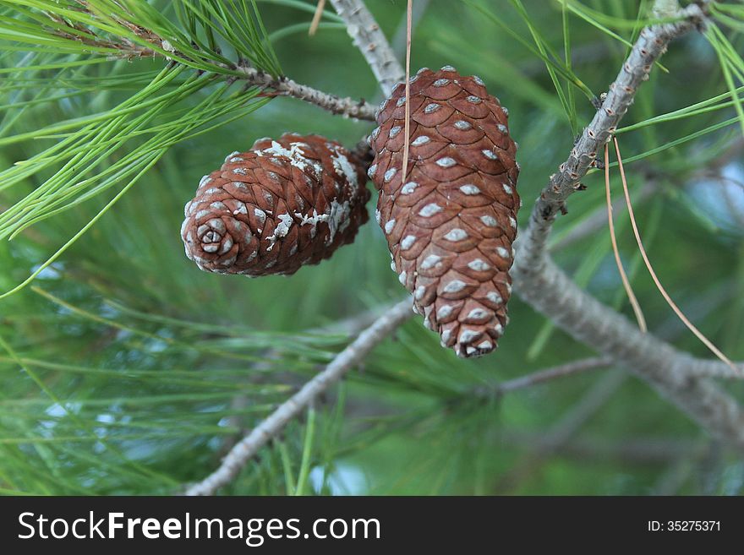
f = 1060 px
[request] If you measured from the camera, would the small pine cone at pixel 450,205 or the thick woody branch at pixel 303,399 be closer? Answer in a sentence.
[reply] That would be the small pine cone.
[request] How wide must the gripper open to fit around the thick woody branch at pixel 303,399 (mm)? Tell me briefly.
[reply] Something like 6 millimetres.
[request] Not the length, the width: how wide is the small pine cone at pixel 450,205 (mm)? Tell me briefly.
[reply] Close to 39 millimetres.
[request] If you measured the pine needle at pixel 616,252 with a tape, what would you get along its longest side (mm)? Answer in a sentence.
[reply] I'd say 54 millimetres.
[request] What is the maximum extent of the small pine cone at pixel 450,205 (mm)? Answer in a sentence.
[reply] It's about 80 millimetres long.
